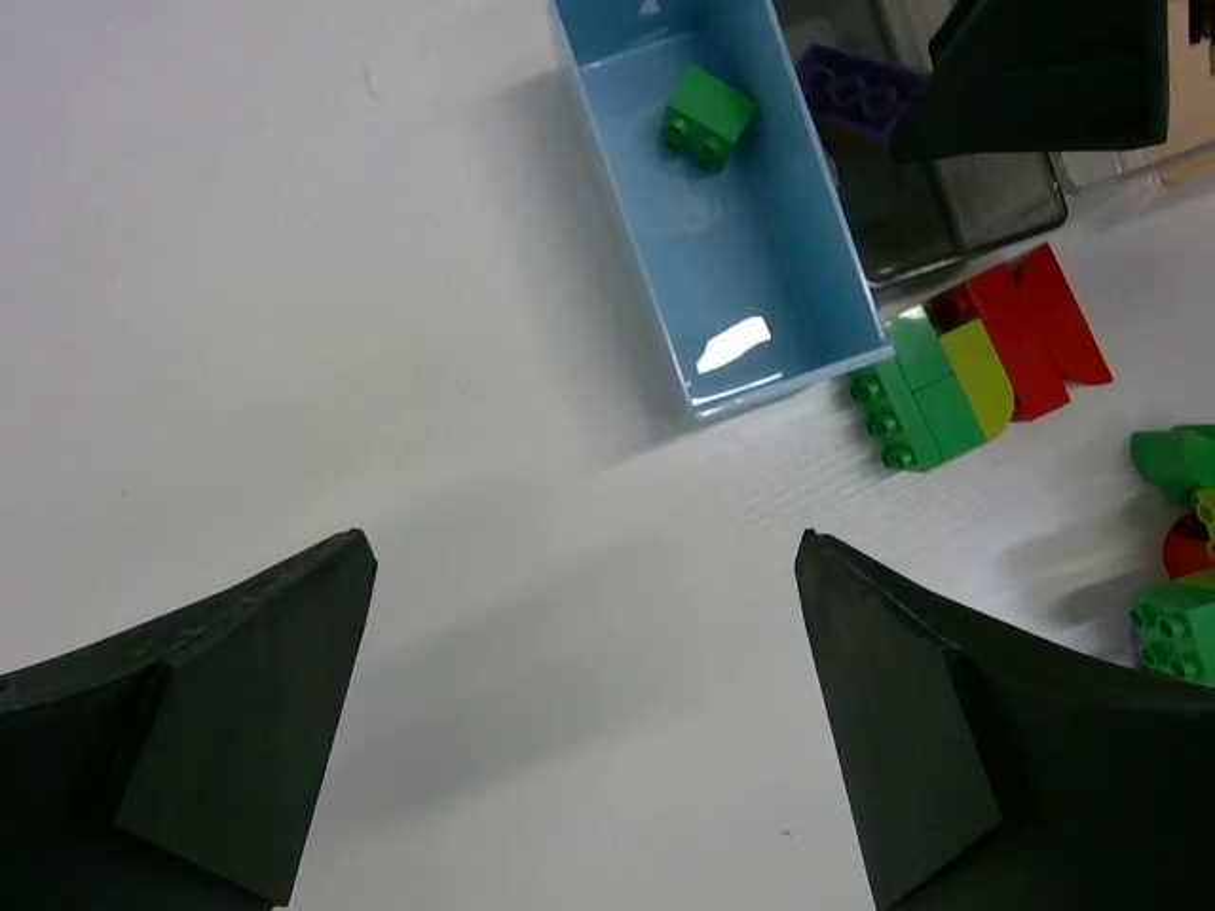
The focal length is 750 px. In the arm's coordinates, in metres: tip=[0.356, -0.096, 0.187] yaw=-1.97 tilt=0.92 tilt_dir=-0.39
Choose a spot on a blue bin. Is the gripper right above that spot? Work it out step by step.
Blue bin: at (750, 285)
Spot straight below the gripper: (603, 516)
Gap right in the picture ≈ 0.065 m
Gap up in the picture ≈ 0.100 m
Picture right, in the arm's axes = (cos(yaw), sin(yaw)) = (cos(-1.97), sin(-1.97)) = (-0.389, -0.921)
Picture up, in the arm's axes = (-sin(yaw), cos(yaw)) = (0.921, -0.389)
Move = gap right × picture right + gap up × picture up = 0.065 × (-0.389, -0.921) + 0.100 × (0.921, -0.389) = (0.067, -0.099) m
Goal = tip + move = (0.356, -0.096) + (0.067, -0.099) = (0.423, -0.195) m
Length of the move = √(0.067² + (-0.099)²) = 0.120 m
Lined up (within 0.02 m)? 0.120 ≥ 0.02, so no
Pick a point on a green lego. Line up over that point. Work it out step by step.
Green lego: at (707, 116)
Spot straight below the gripper: (603, 516)
Gap right in the picture ≈ 0.043 m
Gap up in the picture ≈ 0.158 m
Picture right, in the arm's axes = (cos(yaw), sin(yaw)) = (cos(-1.97), sin(-1.97)) = (-0.389, -0.921)
Picture up, in the arm's axes = (-sin(yaw), cos(yaw)) = (0.921, -0.389)
Move = gap right × picture right + gap up × picture up = 0.043 × (-0.389, -0.921) + 0.158 × (0.921, -0.389) = (0.129, -0.101) m
Goal = tip + move = (0.356, -0.096) + (0.129, -0.101) = (0.485, -0.197) m
Length of the move = √(0.129² + (-0.101)²) = 0.164 m
Lined up to begin with (within 0.02 m)? 0.164 ≥ 0.02, so no
